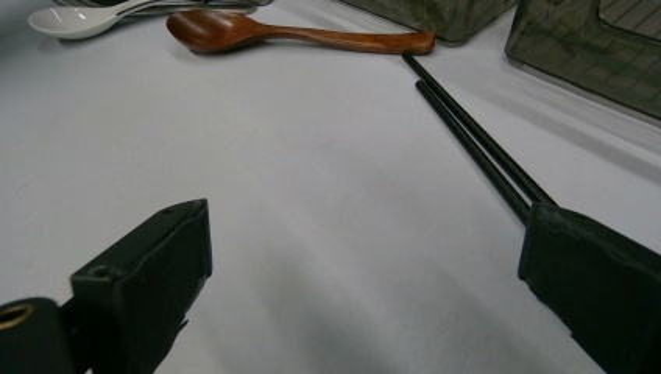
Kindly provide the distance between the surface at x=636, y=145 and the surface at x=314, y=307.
About 149 mm apart.
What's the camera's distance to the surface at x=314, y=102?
Approximately 188 mm.
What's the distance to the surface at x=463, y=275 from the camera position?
Somewhere near 120 mm.
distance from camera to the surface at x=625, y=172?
Its depth is about 134 mm.
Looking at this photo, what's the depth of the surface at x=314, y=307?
That's 121 mm.
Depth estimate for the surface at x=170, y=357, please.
That's 118 mm.
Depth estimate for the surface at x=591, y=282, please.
67 mm from the camera.
